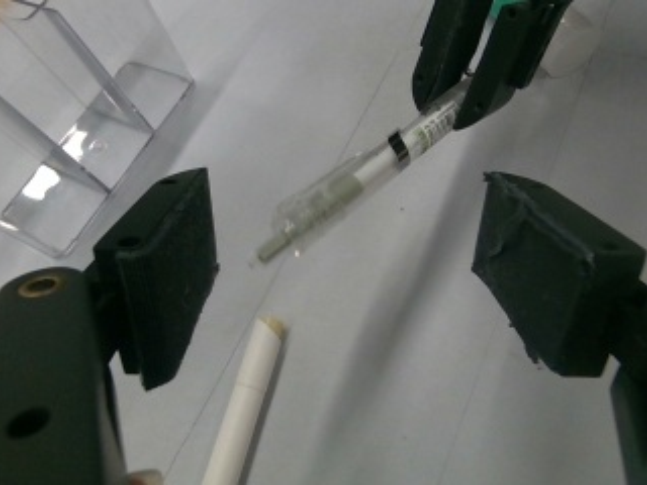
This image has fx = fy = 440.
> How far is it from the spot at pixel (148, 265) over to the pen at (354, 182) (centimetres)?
7.0 centimetres
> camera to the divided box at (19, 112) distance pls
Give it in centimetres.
17.4 centimetres
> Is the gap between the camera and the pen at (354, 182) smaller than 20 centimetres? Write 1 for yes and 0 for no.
1
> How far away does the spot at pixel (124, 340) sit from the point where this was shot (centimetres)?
8.0 centimetres
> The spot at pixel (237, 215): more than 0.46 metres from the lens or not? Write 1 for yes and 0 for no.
0
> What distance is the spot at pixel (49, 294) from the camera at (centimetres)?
7.3 centimetres
